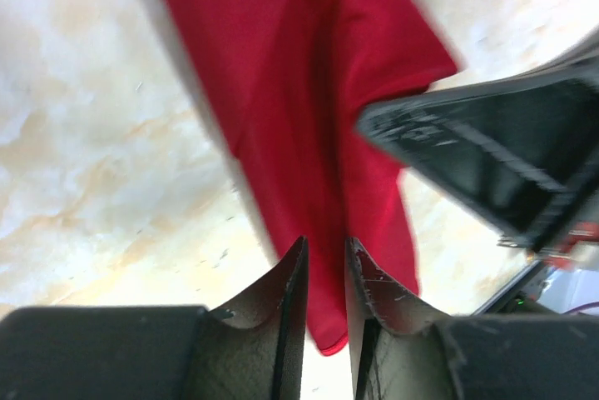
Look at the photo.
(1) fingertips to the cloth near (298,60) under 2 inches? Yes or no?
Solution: No.
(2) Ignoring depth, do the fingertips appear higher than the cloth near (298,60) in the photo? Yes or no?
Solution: No.
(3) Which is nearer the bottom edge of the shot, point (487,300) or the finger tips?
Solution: Point (487,300).
